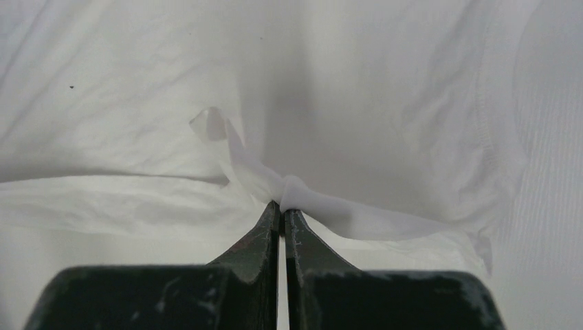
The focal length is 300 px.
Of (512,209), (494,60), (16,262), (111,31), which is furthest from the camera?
(16,262)

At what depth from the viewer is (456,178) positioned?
0.257 m

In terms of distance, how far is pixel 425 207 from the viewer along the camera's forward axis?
0.268m

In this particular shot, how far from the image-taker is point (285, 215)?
0.125 metres

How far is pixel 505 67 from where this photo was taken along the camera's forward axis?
0.230 m

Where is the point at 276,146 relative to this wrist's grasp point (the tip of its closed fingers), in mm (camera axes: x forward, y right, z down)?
(135, -11, -40)

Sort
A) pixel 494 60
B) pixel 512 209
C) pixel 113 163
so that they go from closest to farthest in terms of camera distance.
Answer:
pixel 494 60
pixel 512 209
pixel 113 163

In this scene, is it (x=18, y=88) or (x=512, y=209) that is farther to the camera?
(x=18, y=88)

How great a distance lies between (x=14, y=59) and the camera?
12.63 inches

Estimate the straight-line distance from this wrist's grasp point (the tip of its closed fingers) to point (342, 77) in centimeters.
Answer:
15.3

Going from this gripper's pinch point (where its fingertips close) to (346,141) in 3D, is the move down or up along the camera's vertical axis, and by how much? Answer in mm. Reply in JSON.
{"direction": "up", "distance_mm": 43}

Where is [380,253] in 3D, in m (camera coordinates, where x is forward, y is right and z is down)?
(0.285, 0.085, 0.083)

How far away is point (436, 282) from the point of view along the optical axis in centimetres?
3.3

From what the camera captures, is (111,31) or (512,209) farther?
(111,31)

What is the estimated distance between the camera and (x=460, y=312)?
0.031 metres

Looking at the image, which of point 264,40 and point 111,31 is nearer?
point 264,40

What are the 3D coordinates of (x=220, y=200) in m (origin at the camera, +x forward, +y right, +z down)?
(0.309, -0.074, 0.035)

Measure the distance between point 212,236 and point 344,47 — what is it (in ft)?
0.757

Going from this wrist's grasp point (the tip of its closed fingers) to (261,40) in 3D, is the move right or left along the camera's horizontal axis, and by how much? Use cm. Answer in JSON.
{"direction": "left", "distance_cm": 2.3}

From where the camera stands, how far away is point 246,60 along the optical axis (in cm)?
27.0

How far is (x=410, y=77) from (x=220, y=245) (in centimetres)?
25.0

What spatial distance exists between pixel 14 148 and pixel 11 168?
28 mm

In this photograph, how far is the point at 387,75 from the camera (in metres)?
0.249

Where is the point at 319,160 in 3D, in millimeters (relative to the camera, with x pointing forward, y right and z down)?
(278, 26, -6)

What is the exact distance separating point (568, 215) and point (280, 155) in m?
0.250

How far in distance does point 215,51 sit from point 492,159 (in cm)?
26.1

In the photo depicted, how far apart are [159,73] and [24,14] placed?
16.3 cm
